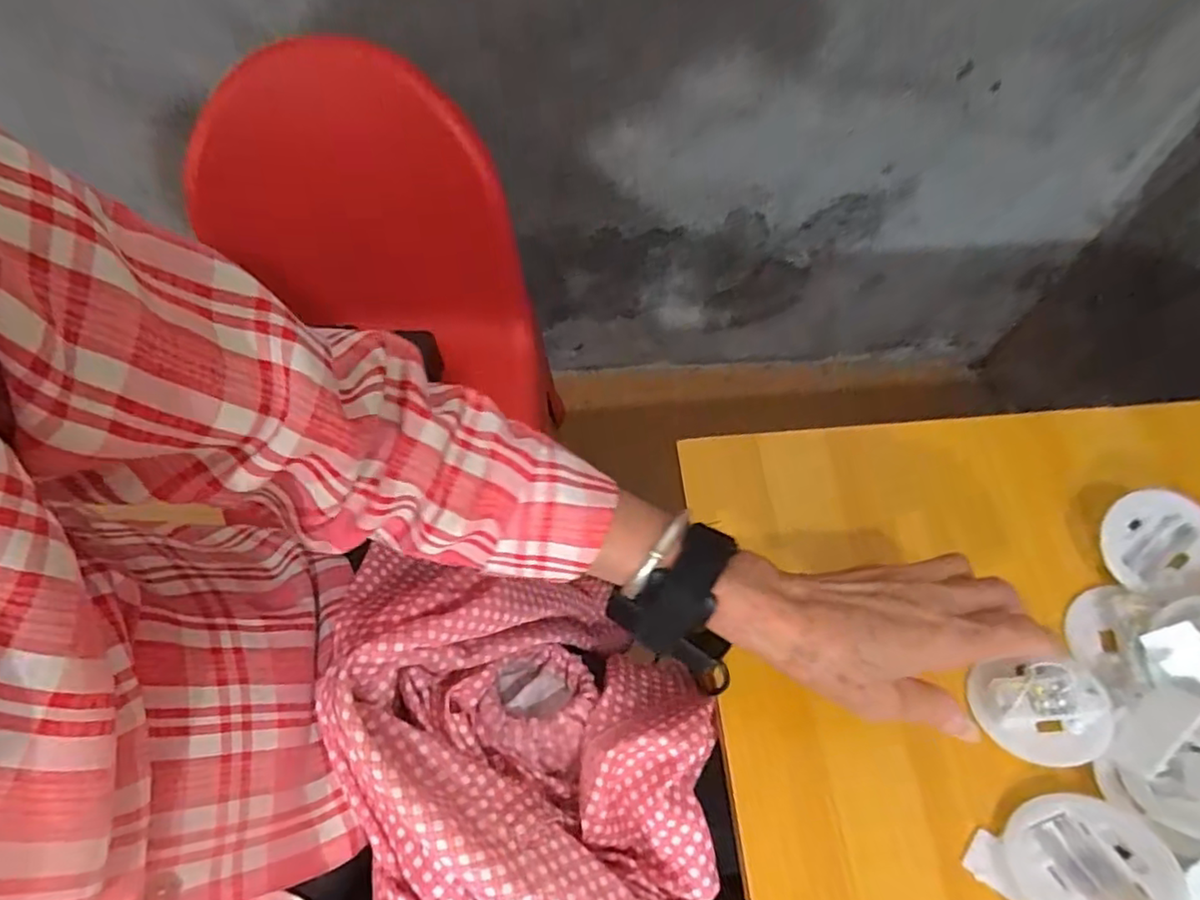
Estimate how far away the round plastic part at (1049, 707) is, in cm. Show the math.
Opposite edges: (971, 712), (1114, 712)
Real size ≈ 7.8 cm
Apparent size = 1114 - 971 = 143 px
Focal length ≈ 630 px
Distance = focal length * real size / apparent size = 630 * 7.8 / 143 = 34.4 cm
